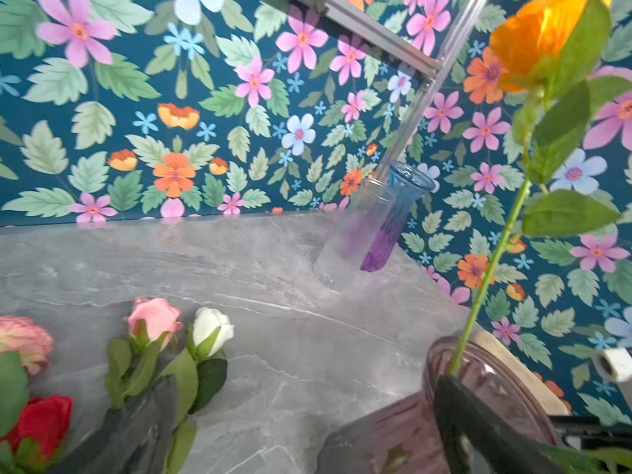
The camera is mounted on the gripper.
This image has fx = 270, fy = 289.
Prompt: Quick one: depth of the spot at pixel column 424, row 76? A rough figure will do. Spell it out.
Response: Seventy centimetres

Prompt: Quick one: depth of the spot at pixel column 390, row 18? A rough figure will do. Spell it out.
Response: Fifty-four centimetres

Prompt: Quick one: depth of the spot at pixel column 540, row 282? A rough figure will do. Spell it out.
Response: Sixty centimetres

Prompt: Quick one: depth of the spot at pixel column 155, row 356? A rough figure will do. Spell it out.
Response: Twenty-seven centimetres

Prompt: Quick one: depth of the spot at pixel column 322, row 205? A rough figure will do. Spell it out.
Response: Seventy-nine centimetres

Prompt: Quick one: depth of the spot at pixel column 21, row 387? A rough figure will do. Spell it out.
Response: Twenty-one centimetres

